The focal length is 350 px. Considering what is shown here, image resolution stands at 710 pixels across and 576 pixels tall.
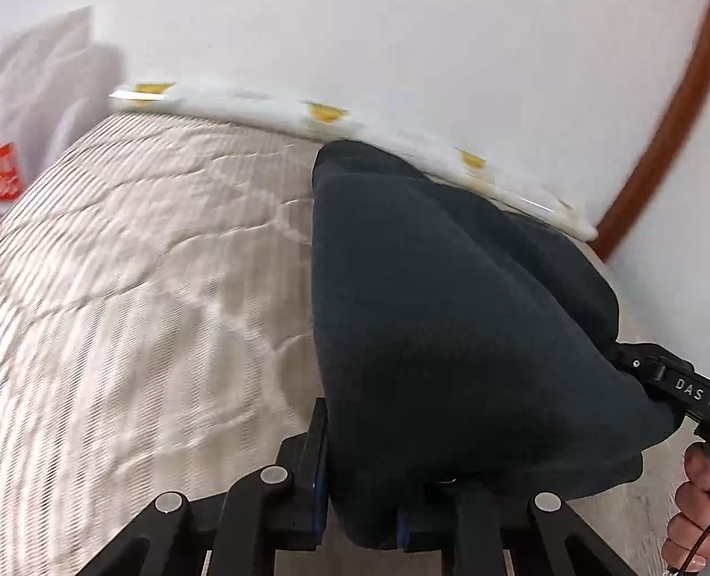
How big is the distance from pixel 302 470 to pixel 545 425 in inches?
3.07

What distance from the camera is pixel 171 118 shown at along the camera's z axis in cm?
35.2

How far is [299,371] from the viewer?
182mm

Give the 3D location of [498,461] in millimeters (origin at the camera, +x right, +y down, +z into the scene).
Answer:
(43, 51, 86)

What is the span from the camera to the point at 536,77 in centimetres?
42.7

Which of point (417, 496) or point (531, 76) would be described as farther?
point (531, 76)

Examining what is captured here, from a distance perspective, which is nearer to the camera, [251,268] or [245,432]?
[245,432]

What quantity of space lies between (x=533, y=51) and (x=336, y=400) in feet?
1.95

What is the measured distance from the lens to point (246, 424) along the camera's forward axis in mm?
147

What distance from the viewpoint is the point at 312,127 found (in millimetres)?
408

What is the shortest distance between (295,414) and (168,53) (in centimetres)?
48.7

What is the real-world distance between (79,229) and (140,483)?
7.96 inches

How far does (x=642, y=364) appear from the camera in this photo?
17.4 cm

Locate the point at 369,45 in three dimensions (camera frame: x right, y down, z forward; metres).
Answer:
(0.021, -0.340, 0.388)

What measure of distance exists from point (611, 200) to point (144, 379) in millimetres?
872

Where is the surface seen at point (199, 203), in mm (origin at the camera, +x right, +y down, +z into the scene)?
(-133, -75, 267)

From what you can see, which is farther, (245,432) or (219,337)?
(219,337)

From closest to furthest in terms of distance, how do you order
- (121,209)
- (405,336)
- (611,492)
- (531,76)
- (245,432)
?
1. (405,336)
2. (245,432)
3. (611,492)
4. (121,209)
5. (531,76)

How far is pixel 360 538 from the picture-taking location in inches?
3.08

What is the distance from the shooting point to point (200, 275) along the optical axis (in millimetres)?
209

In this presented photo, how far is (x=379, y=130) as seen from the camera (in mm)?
461

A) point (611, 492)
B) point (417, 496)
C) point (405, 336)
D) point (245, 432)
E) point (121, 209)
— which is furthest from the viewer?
point (121, 209)

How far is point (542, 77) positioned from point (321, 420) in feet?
1.99
